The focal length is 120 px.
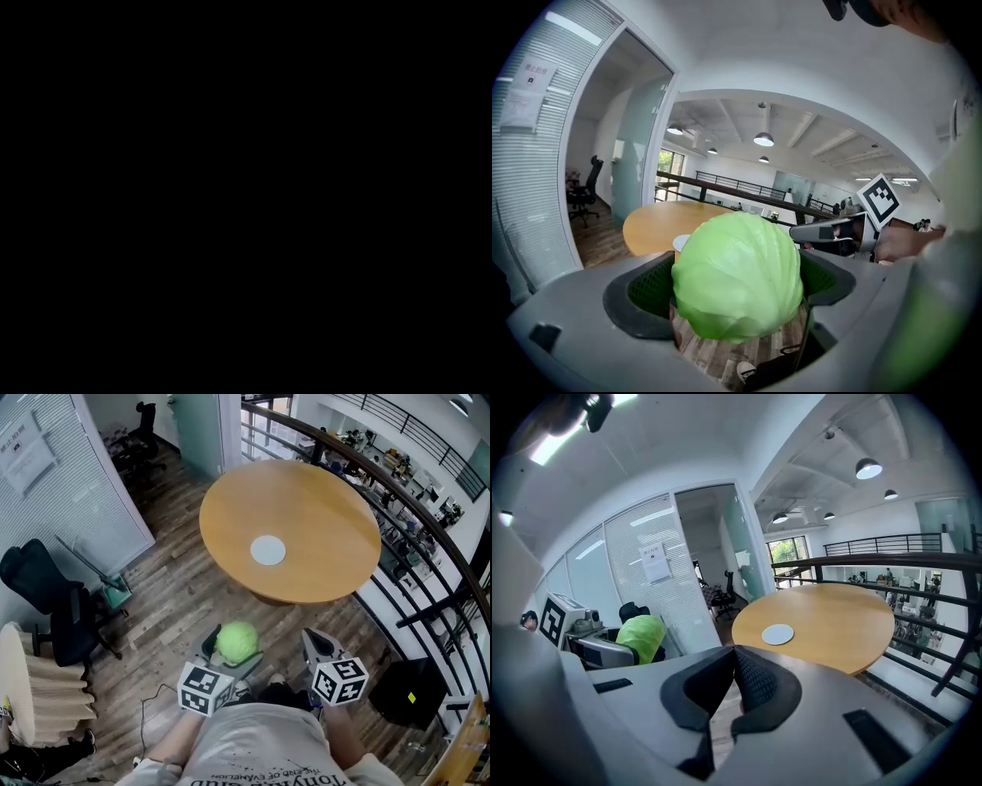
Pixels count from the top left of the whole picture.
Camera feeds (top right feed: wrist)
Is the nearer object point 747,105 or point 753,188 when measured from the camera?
point 747,105

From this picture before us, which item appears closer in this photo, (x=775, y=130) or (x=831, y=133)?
(x=831, y=133)

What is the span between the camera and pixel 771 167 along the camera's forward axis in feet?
22.674

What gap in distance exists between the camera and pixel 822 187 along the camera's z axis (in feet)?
21.416

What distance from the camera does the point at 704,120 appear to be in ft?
15.995

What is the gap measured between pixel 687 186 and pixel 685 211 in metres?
6.745

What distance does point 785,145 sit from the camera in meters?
6.182

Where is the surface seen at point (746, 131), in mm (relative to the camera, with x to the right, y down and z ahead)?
(567, -3276, 5637)

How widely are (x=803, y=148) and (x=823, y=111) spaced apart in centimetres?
590.6

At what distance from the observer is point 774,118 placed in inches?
157.89

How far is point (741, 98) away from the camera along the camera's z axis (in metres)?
1.251

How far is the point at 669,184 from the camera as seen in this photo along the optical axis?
609.5 cm

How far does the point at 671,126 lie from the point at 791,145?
5816mm

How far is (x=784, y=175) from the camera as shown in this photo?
22.843ft

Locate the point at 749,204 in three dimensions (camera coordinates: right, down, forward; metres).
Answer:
(0.803, 0.586, 6.638)

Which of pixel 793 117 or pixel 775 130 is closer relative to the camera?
pixel 793 117

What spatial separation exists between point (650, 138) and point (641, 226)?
3.815 feet

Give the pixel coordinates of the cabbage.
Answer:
(740, 276)
